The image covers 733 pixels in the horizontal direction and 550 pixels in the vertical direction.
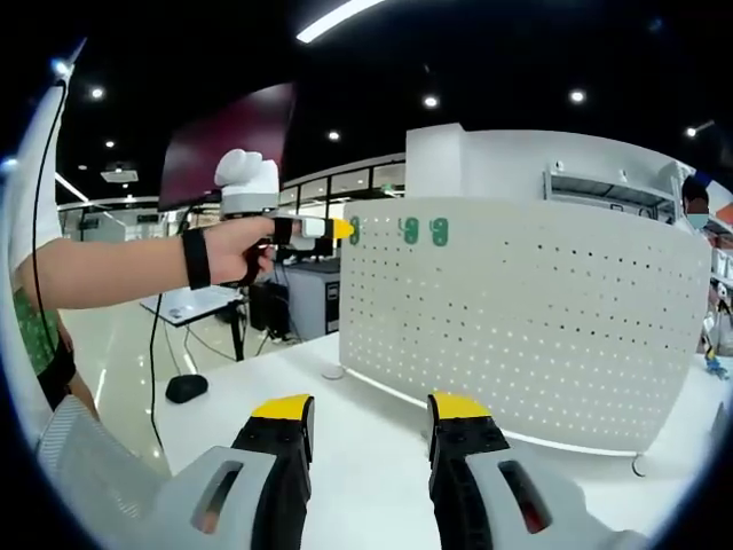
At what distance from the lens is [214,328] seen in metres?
2.520

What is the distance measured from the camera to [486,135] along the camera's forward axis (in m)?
2.297

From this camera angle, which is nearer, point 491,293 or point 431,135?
point 491,293

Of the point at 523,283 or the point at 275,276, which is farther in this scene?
the point at 275,276

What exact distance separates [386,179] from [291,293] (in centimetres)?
247.9

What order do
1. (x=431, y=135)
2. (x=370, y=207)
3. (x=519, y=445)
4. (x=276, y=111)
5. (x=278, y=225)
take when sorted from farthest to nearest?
(x=431, y=135)
(x=276, y=111)
(x=370, y=207)
(x=519, y=445)
(x=278, y=225)

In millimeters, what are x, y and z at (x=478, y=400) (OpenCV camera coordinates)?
(178, 194, 339)

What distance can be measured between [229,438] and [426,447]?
12.03 inches

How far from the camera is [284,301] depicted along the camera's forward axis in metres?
2.522

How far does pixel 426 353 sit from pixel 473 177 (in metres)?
2.738

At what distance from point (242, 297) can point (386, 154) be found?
380.6cm

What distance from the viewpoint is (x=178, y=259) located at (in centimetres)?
17.0

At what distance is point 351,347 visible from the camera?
516mm

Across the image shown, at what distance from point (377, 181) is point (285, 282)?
239.9cm

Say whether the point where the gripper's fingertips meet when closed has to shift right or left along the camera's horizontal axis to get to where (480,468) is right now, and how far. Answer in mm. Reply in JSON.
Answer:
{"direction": "right", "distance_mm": 19}

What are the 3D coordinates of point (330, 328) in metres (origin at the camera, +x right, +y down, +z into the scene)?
(-0.411, 0.461, 2.434)

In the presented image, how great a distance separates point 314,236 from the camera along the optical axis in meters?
0.279

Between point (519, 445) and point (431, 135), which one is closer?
point (519, 445)

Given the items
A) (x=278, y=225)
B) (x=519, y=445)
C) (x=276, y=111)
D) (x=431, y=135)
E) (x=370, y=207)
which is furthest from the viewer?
(x=431, y=135)

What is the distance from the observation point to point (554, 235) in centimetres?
24.9

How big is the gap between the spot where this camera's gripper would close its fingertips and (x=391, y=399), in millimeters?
351

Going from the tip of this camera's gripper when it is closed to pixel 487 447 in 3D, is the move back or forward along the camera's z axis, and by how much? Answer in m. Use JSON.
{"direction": "back", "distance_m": 0.071}

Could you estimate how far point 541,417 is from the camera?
10.51 inches

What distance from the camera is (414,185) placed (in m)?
2.695

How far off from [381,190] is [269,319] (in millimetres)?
2705

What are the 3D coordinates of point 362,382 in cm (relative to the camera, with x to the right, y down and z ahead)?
(-1.7, 21.3, 49.2)

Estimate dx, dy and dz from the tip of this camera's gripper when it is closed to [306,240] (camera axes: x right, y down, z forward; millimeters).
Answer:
(-91, -109, 162)
